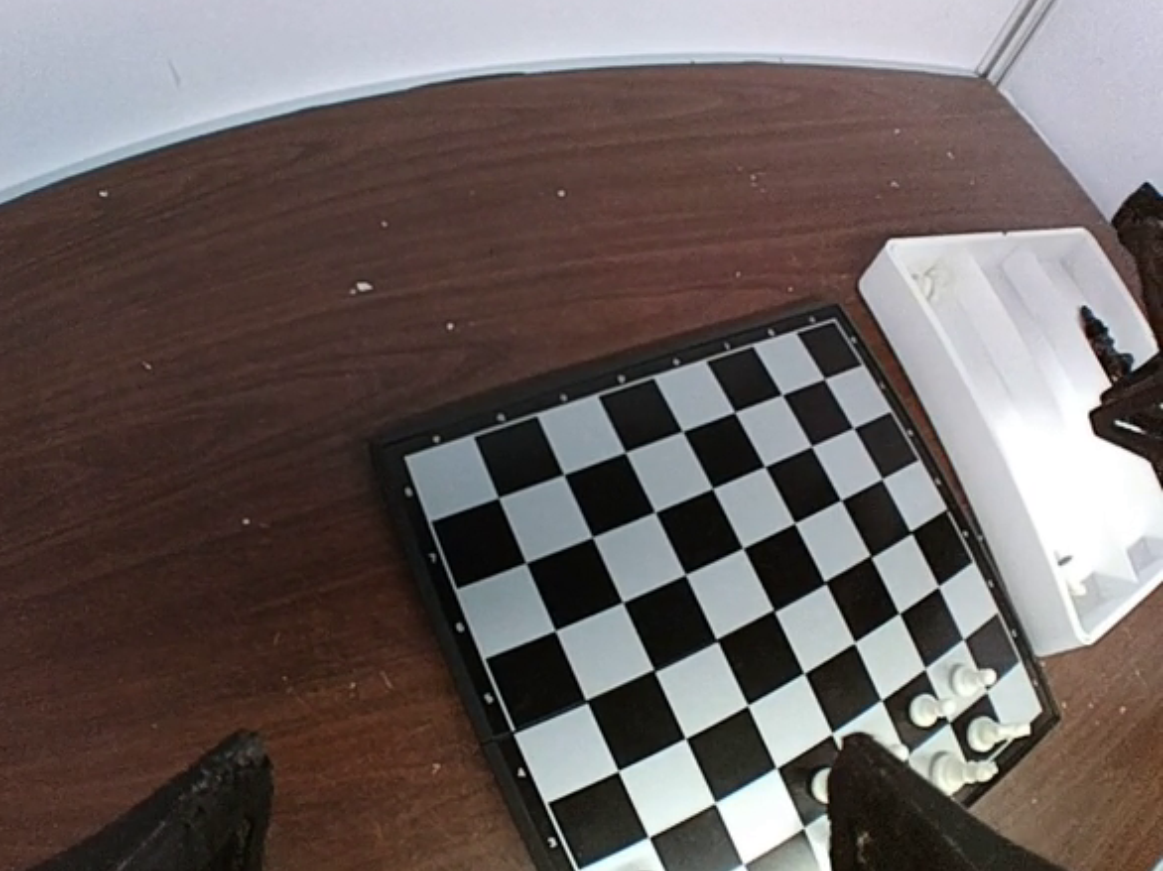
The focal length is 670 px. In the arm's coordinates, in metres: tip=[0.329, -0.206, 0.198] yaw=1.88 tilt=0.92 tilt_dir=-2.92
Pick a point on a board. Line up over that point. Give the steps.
Board: at (697, 562)
Where the gripper would land: (500, 766)
Offset right in the picture ≈ 0.085 m
Offset up in the picture ≈ 0.088 m
Picture right, in the arm's axes = (cos(yaw), sin(yaw)) = (cos(1.88), sin(1.88)) = (-0.304, 0.953)
Picture up, in the arm's axes = (-sin(yaw), cos(yaw)) = (-0.953, -0.304)
Move = offset right × picture right + offset up × picture up = 0.085 × (-0.304, 0.953) + 0.088 × (-0.953, -0.304) = (-0.110, 0.054) m
Goal = tip + move = (0.329, -0.206) + (-0.110, 0.054) = (0.219, -0.152) m
Distance to move = √((-0.110)² + 0.054²) = 0.123 m
Lined up before the move (within 0.02 m)? 0.123 ≥ 0.02, so no
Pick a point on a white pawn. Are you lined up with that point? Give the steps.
White pawn: at (985, 733)
Where the gripper would land: (500, 766)
Offset right in the picture ≈ 0.236 m
Offset up in the picture ≈ -0.004 m
Picture right, in the arm's axes = (cos(yaw), sin(yaw)) = (cos(1.88), sin(1.88)) = (-0.304, 0.953)
Picture up, in the arm's axes = (-sin(yaw), cos(yaw)) = (-0.953, -0.304)
Move = offset right × picture right + offset up × picture up = 0.236 × (-0.304, 0.953) + (-0.004) × (-0.953, -0.304) = (-0.068, 0.226) m
Goal = tip + move = (0.329, -0.206) + (-0.068, 0.226) = (0.261, 0.020) m
Distance to move = √((-0.068)² + 0.226²) = 0.236 m
Lined up (within 0.02 m)? 0.236 ≥ 0.02, so no
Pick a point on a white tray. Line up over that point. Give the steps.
White tray: at (975, 310)
Where the gripper would land: (500, 766)
Offset right in the picture ≈ 0.315 m
Offset up in the picture ≈ 0.267 m
Picture right, in the arm's axes = (cos(yaw), sin(yaw)) = (cos(1.88), sin(1.88)) = (-0.304, 0.953)
Picture up, in the arm's axes = (-sin(yaw), cos(yaw)) = (-0.953, -0.304)
Move = offset right × picture right + offset up × picture up = 0.315 × (-0.304, 0.953) + 0.267 × (-0.953, -0.304) = (-0.350, 0.219) m
Goal = tip + move = (0.329, -0.206) + (-0.350, 0.219) = (-0.021, 0.013) m
Distance to move = √((-0.350)² + 0.219²) = 0.413 m
Lined up before the move (within 0.02 m)? 0.413 ≥ 0.02, so no
